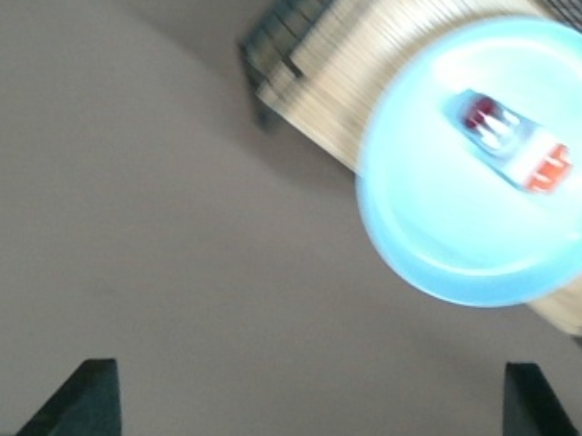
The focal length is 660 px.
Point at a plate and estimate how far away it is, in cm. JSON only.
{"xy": [474, 244], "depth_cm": 43.6}
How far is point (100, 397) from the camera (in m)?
0.14
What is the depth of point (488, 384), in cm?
66.2
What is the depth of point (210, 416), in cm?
61.1
